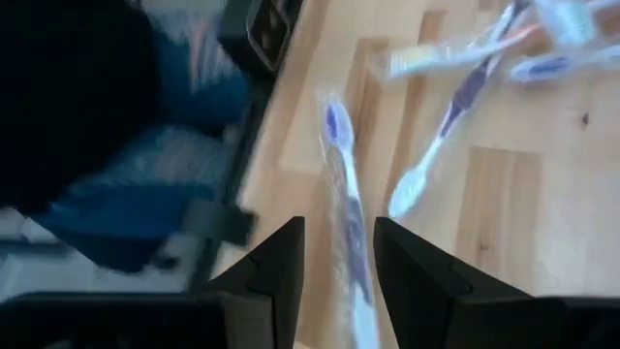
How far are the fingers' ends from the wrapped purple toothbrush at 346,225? approx. 8.4 centimeters
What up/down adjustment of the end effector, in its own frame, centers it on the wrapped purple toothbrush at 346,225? down: 4.0 centimeters
